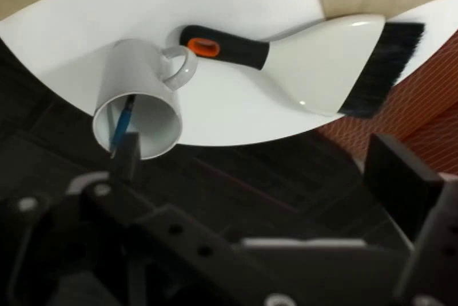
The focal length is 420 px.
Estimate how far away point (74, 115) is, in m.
1.471
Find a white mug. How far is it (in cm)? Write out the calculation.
Location: (137, 73)
Edges: (101, 88), (178, 106)
Span in pixels = √((178 − 101)² + (106 − 88)²) = 79 px
Real span ≈ 7.9 cm
Depth = focal length × real span ÷ span in pixels = 420 × 7.9 ÷ 79 = 42.0 cm
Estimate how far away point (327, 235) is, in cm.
200.8
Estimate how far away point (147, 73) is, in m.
0.428
